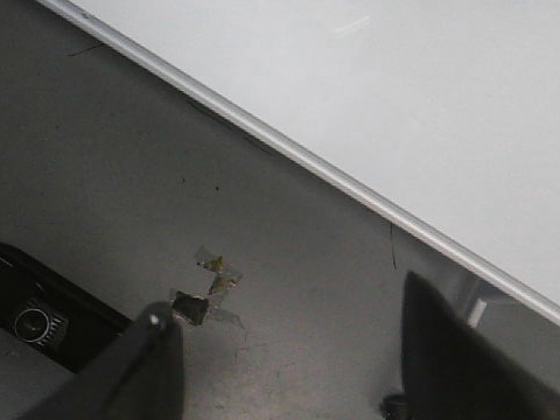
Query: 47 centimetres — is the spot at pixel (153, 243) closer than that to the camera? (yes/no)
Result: no
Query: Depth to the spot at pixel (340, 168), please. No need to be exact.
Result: around 45 centimetres
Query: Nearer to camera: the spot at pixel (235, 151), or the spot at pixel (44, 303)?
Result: the spot at pixel (44, 303)
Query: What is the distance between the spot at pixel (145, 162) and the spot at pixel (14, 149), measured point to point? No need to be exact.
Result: around 24 centimetres
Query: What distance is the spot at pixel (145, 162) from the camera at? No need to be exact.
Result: around 110 centimetres
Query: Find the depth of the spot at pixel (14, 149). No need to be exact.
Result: around 107 centimetres
